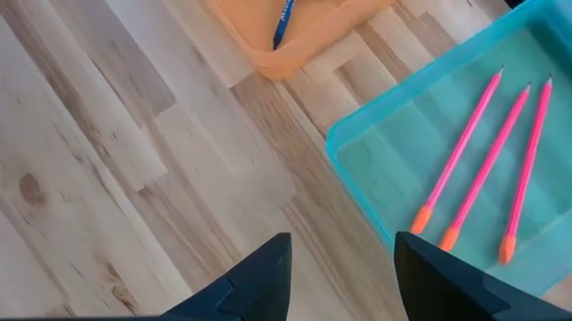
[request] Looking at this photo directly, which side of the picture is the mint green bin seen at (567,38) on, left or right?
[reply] right
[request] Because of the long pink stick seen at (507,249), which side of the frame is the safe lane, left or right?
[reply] left
